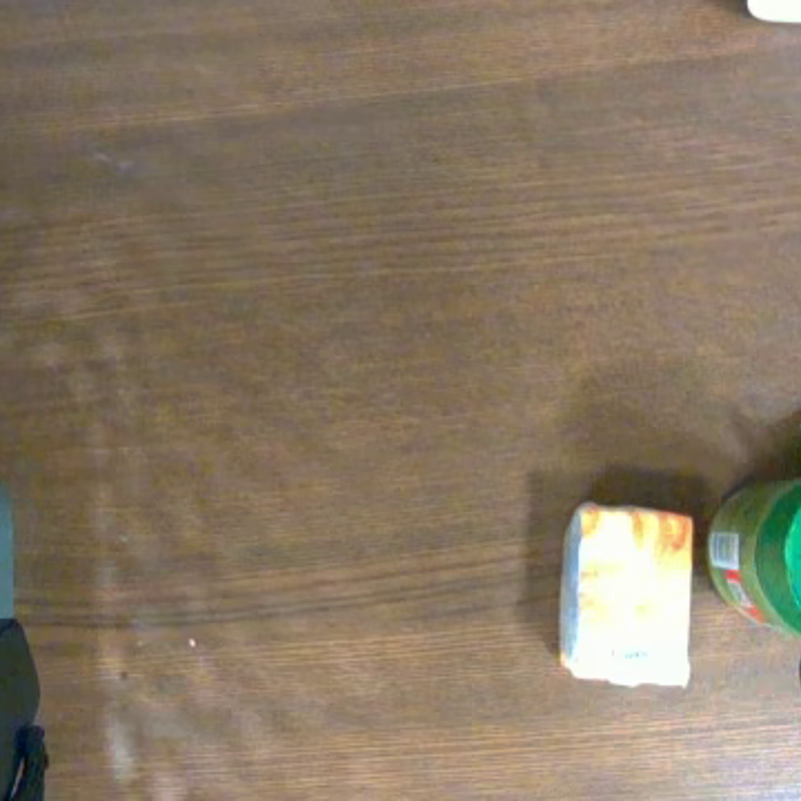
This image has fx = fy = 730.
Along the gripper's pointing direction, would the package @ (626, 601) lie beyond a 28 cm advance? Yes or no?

no

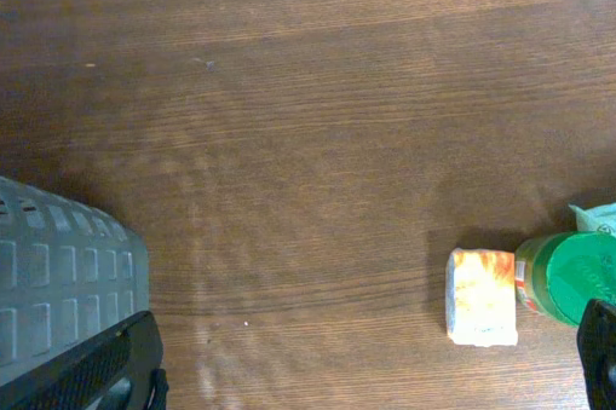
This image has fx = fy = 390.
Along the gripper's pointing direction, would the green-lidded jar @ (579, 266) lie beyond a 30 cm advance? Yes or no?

no

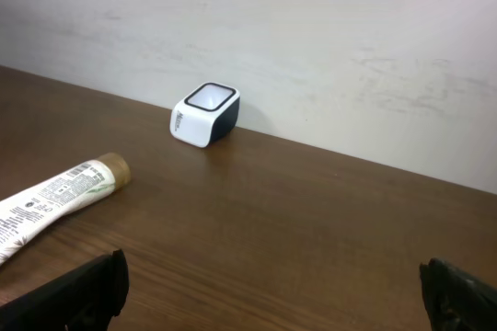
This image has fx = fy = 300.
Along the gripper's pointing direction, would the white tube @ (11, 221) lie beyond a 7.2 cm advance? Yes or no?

yes

